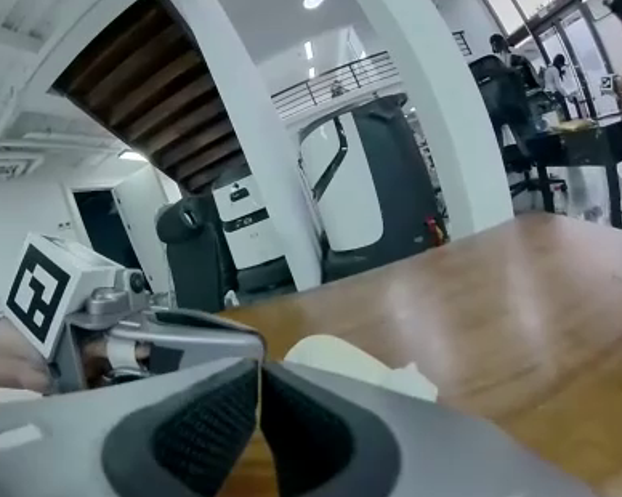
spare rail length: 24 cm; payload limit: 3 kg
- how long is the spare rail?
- The spare rail is 24 cm long.
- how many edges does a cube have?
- 12 edges
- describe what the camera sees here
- A gripper's closed jaws are in front of a wooden table with a pale object on it and another gripper with a square black-and-white marker at left, in a white-walled workspace with pillars, a staircase and people in the background.
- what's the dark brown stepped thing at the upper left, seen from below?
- It's the underside of a wooden staircase.
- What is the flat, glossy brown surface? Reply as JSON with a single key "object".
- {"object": "wooden tabletop"}
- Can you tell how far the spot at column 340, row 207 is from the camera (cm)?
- 151 cm
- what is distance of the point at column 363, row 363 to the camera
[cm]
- 25 cm
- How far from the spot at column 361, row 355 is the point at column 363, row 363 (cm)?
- 1 cm
